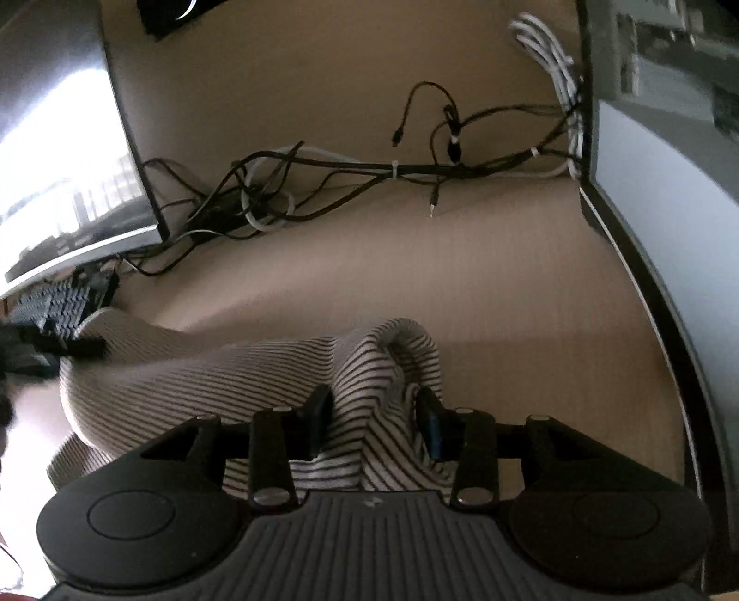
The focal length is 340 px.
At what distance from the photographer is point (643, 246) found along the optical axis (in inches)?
7.08

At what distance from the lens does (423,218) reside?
32.5 centimetres

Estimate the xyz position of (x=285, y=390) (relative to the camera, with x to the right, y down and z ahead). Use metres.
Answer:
(-0.036, 0.032, 0.135)

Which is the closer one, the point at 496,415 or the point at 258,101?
the point at 496,415

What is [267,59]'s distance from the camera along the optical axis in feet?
0.96

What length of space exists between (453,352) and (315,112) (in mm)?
297

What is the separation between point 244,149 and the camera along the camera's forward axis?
1.235 ft

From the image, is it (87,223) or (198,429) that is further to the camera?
(87,223)

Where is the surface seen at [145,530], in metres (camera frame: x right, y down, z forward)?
(-0.038, 0.036, 0.039)

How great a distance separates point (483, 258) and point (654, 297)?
0.14 m

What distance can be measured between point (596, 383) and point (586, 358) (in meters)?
0.02

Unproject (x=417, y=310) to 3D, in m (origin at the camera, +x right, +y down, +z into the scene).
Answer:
(0.031, -0.001, 0.244)

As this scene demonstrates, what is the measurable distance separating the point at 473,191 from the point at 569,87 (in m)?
0.16

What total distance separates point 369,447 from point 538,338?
0.478 feet

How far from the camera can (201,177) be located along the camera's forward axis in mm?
421

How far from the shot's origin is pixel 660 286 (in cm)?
15.6

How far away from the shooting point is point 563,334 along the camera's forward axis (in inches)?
7.81

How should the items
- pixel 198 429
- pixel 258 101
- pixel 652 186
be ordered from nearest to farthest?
pixel 198 429
pixel 652 186
pixel 258 101

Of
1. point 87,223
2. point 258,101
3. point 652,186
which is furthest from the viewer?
point 258,101

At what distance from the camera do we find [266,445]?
0.07 m

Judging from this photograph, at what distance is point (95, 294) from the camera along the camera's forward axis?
0.31 metres

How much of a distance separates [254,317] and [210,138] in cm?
27.4

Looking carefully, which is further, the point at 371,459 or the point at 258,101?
the point at 258,101
